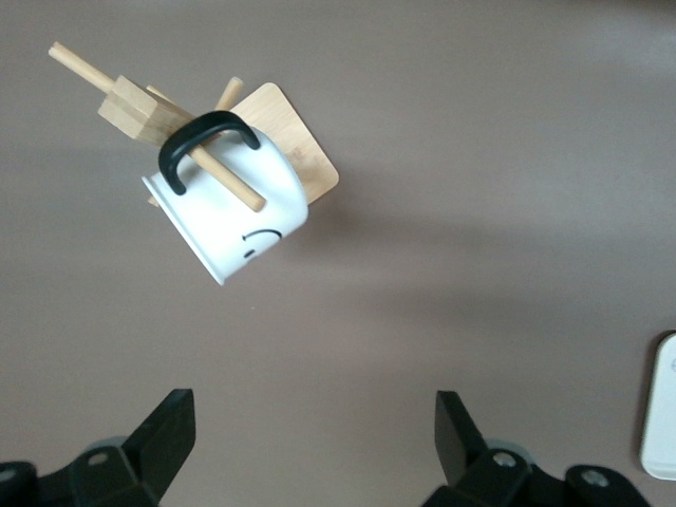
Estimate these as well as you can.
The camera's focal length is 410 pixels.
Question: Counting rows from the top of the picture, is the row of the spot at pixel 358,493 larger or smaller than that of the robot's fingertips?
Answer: larger

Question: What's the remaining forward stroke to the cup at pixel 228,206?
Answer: approximately 11.6 cm

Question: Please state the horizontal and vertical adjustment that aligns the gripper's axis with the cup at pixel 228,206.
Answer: left: 6.5 cm / up: 8.7 cm

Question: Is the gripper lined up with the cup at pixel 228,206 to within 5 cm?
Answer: no

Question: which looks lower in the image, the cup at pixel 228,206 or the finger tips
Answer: the finger tips

